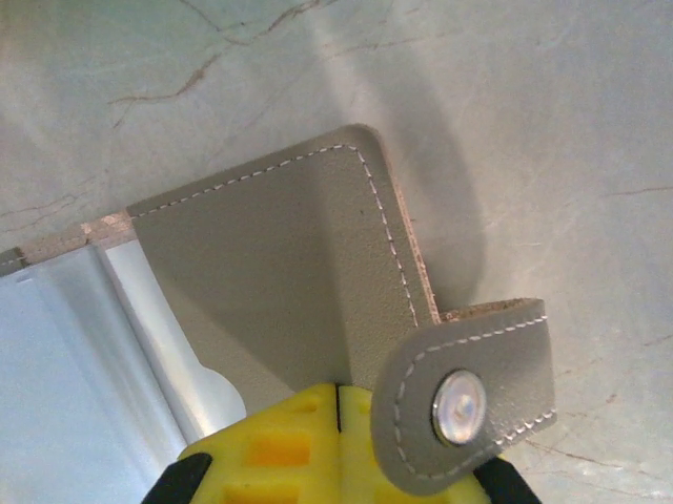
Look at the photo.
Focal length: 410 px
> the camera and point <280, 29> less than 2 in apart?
no
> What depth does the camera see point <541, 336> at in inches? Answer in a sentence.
From the lens, point <541, 336> is about 2.6 in away.
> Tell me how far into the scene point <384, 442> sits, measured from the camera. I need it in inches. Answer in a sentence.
The distance between the lens and point <384, 442> is 2.1 in.
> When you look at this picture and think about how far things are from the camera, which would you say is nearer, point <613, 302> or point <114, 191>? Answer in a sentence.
Of the two, point <613, 302> and point <114, 191>, the one nearest the camera is point <613, 302>.
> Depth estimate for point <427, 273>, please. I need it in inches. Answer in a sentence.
Relative to the camera, point <427, 273> sits at a depth of 3.2 in.
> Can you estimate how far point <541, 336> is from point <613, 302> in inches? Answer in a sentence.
In the real scene, point <613, 302> and point <541, 336> are separated by 0.8 in, point to point.
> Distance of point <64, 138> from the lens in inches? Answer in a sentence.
The depth of point <64, 138> is 3.8 in.
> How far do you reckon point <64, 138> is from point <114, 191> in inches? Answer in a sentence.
The vector from point <64, 138> to point <114, 191> has a length of 0.7 in.
